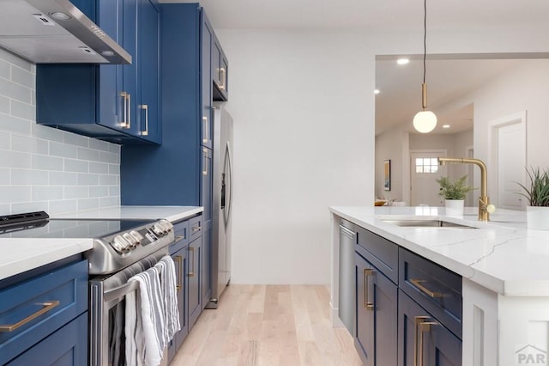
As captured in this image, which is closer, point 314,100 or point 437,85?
point 314,100

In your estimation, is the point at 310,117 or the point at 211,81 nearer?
the point at 211,81

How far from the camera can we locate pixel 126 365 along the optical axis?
4.37 feet

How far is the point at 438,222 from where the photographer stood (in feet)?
7.16

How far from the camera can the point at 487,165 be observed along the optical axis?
18.6ft

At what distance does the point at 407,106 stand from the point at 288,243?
4.73 meters

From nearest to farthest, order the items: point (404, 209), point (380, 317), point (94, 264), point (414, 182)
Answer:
point (94, 264), point (380, 317), point (404, 209), point (414, 182)

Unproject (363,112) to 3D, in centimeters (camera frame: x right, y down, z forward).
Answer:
(96, -77, 397)

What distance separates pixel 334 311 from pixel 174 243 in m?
1.37

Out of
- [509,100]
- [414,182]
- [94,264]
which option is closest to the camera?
[94,264]

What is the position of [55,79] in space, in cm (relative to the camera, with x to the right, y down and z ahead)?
(-116, -55, 194)

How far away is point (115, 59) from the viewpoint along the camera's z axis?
1771 millimetres

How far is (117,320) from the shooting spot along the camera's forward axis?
1308 millimetres

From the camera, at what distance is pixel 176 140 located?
289 cm

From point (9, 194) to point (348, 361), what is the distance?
2.05 metres

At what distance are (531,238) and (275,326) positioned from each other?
6.43ft

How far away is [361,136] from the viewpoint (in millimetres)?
3973

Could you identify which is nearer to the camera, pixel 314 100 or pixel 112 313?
pixel 112 313

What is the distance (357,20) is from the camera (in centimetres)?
373

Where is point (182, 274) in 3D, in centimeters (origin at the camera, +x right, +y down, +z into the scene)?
(-57, 56, 226)

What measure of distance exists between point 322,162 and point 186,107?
66.3 inches

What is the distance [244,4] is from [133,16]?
53.9 inches

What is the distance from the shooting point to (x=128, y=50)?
2.26 m
